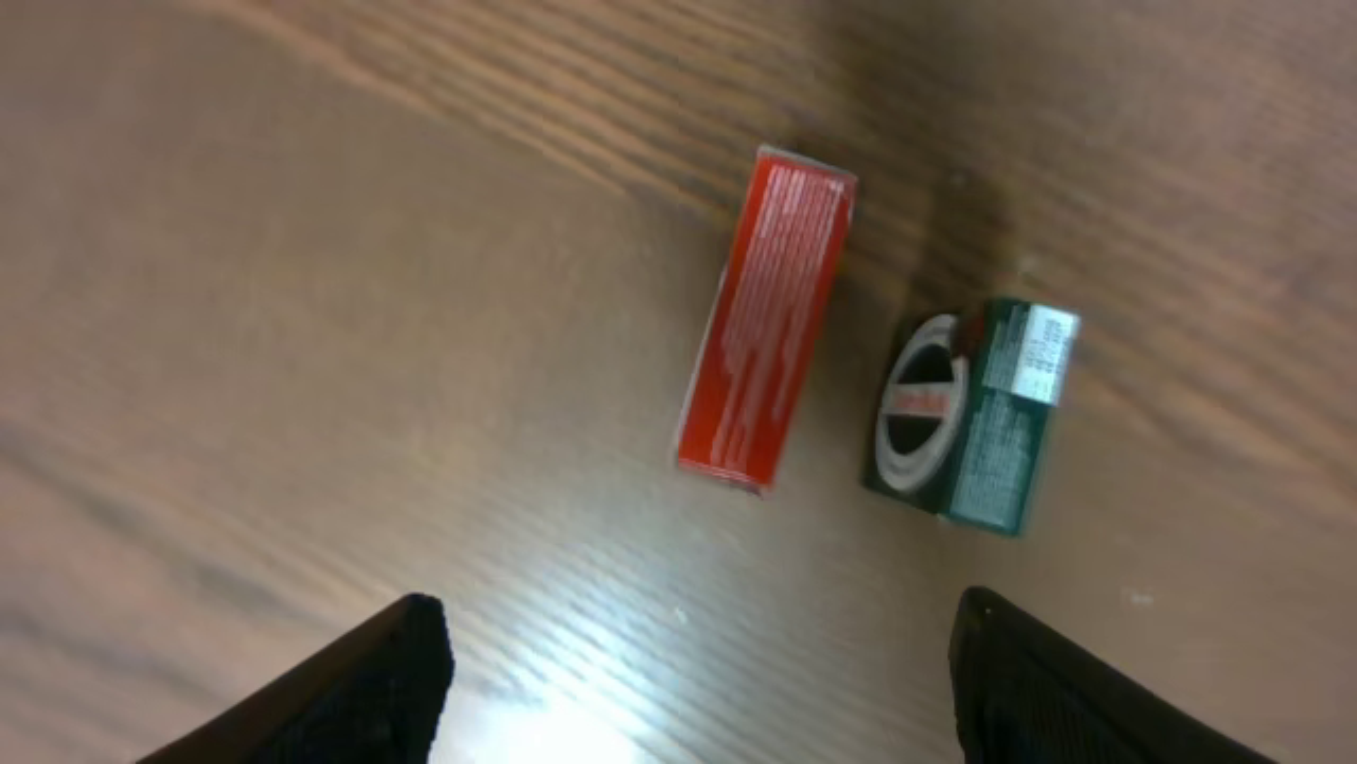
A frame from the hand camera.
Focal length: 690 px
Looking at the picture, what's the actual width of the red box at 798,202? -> Roughly 2.7 cm
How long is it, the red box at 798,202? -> Roughly 8.6 cm
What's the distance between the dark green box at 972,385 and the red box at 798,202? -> Roughly 6.7 cm
